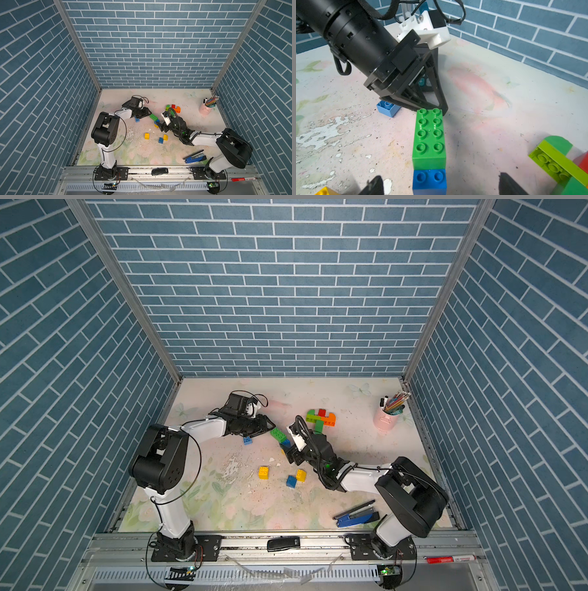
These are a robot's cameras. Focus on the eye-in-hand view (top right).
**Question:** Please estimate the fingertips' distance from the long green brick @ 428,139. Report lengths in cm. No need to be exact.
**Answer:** 4

